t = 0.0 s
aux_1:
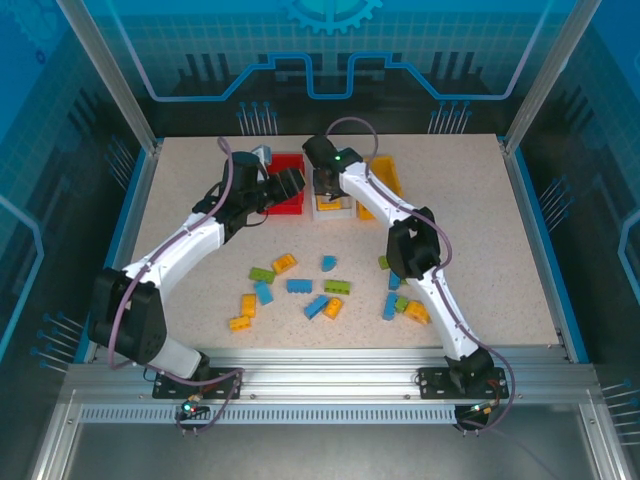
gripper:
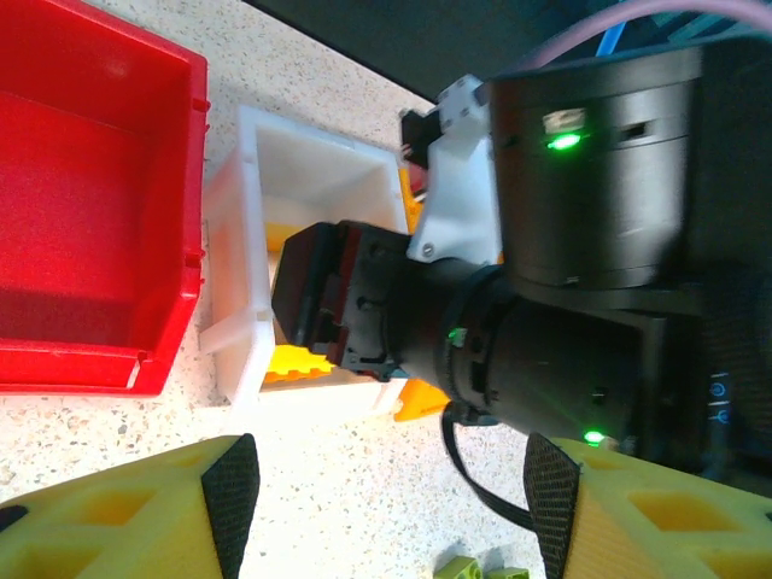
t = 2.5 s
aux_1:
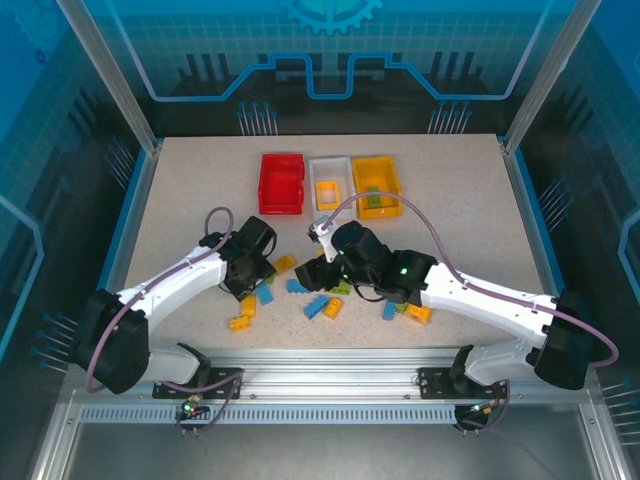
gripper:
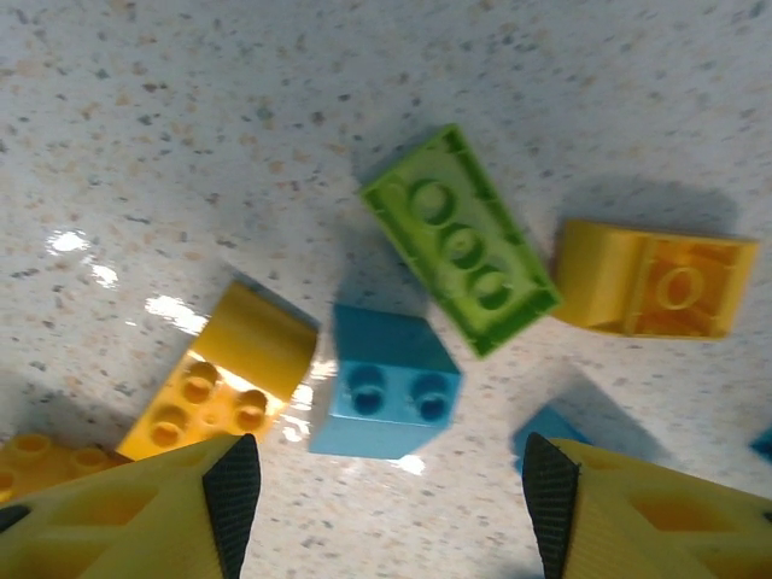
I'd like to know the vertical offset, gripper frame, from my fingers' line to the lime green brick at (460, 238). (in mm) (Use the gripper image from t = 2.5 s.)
up 24 millimetres
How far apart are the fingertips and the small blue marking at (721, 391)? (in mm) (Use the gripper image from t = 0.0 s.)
about 77 millimetres
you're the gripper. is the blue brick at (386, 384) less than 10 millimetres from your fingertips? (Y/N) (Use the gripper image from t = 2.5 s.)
N
